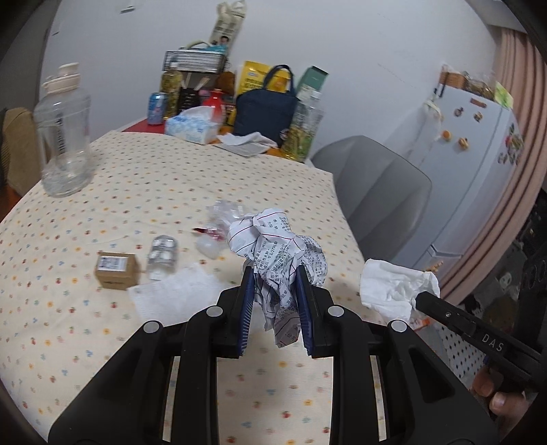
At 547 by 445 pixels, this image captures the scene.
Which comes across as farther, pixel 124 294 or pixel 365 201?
pixel 365 201

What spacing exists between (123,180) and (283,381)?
15.79 inches

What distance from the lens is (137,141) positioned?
45.8cm

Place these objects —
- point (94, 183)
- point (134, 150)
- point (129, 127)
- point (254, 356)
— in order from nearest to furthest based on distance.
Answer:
point (254, 356) → point (94, 183) → point (134, 150) → point (129, 127)

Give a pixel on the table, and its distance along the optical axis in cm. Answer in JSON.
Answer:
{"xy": [103, 205], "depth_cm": 25.3}

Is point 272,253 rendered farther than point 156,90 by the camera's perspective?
No

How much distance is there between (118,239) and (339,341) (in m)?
0.280

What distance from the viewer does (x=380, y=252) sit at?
57.7cm

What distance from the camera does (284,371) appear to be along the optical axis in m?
0.168

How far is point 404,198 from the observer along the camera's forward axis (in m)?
0.574

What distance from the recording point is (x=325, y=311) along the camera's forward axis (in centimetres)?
7.8

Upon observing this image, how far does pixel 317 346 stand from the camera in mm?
62

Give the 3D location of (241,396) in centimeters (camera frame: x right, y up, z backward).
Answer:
(-2.8, -15.8, -13.6)

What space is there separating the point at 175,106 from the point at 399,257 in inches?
54.05

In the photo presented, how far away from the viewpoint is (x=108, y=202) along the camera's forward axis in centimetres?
26.2

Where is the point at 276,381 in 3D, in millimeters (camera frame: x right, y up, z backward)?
(3, -155, -157)

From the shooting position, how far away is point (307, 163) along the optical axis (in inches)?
26.83

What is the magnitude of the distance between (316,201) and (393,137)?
3.013ft
